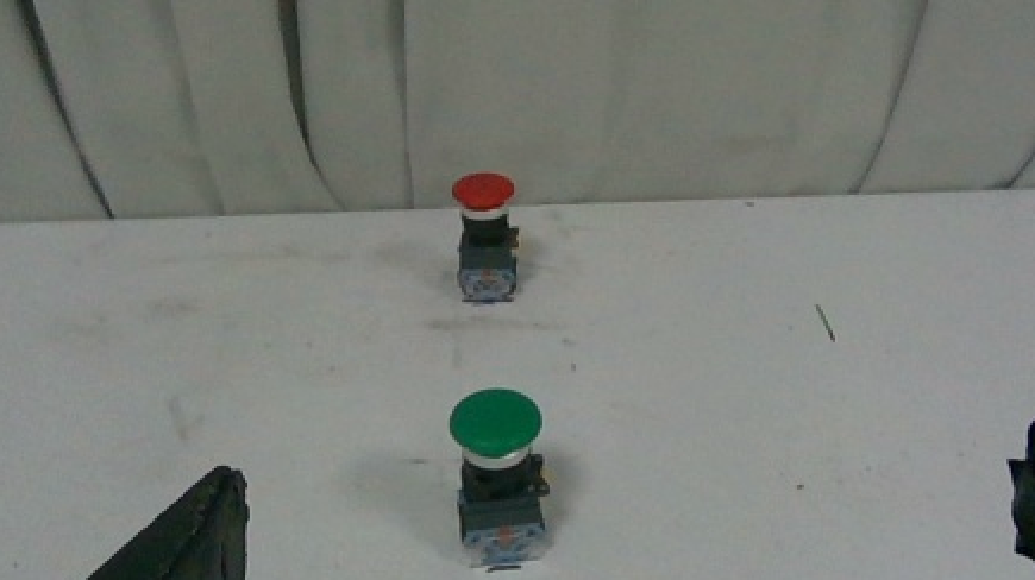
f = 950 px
- If a person carried the green button located at (496, 424) to the red-capped button located at (484, 188), would they be moving it farther from the camera or closer to the camera? Answer in JSON.
- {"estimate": "farther"}
- For the red-capped button located at (484, 188) to reach the green button located at (496, 424), which vertical direction in the image does it need to move? Answer in JSON.
- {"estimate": "down"}
- In the robot's view, is the green button located at (496, 424) wider than 50mm? Answer in JSON.
- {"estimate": false}
